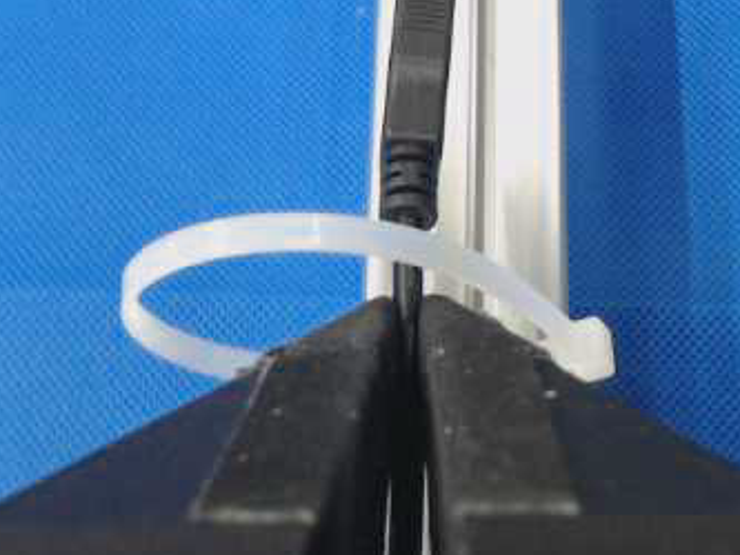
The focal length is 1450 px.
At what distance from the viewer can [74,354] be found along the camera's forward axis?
0.24 m

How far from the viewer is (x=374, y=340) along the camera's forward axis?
0.436ft

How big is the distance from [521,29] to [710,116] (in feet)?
0.14

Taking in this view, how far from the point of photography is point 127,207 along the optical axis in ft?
0.82

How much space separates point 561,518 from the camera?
8.0 cm

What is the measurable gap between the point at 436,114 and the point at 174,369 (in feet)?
0.29

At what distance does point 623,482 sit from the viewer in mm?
87

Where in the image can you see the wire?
(418,103)

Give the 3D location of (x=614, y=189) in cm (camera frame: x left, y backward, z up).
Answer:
(-4.2, -24.8, 1.5)

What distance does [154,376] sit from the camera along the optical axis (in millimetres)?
237

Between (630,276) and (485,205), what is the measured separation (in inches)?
1.37

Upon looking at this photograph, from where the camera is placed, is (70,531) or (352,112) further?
(352,112)

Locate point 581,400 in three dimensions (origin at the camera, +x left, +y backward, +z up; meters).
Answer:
(-0.016, -0.107, -0.009)

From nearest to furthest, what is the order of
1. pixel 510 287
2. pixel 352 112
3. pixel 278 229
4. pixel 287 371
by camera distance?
pixel 287 371 → pixel 278 229 → pixel 510 287 → pixel 352 112

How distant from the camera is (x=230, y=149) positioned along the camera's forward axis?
256 millimetres

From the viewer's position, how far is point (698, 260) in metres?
0.24

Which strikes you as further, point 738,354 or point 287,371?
point 738,354
